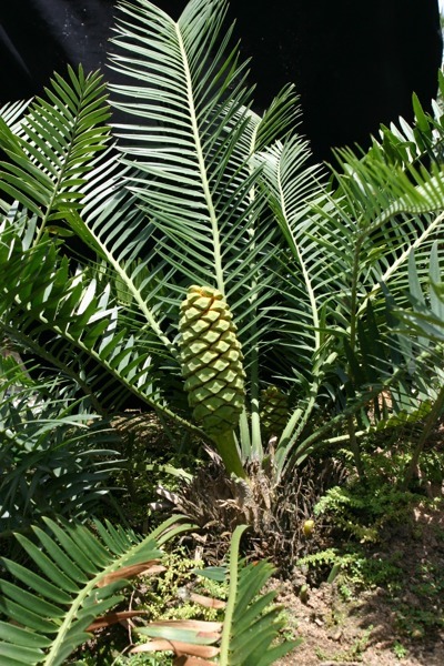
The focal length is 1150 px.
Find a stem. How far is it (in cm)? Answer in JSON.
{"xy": [231, 595], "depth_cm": 220.8}
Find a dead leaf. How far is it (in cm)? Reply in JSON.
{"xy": [178, 648], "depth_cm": 204.9}
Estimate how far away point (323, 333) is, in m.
3.085
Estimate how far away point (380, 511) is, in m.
2.768
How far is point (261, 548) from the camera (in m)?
2.713
